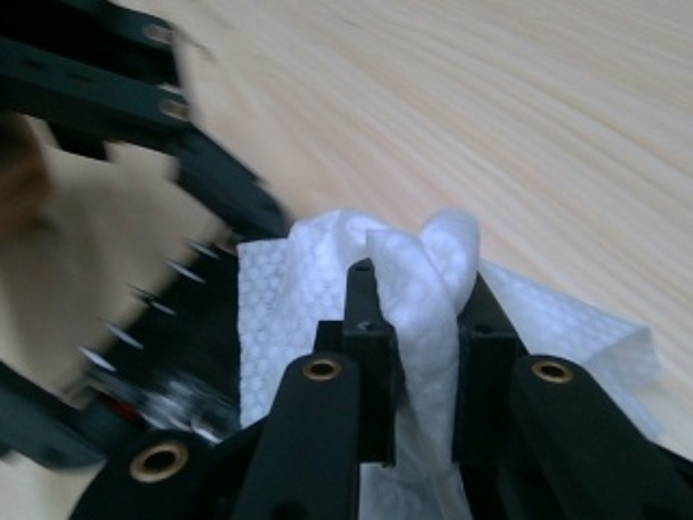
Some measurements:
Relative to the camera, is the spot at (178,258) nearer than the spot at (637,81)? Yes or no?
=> yes
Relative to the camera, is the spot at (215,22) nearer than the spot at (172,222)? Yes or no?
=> no
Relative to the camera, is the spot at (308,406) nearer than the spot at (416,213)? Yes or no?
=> yes
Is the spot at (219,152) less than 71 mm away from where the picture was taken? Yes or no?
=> no
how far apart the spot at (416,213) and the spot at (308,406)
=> My estimate is 134 mm.
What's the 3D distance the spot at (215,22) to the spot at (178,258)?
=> That's roughly 196 mm.
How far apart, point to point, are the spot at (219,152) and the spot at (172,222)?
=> That's roughly 75 mm.
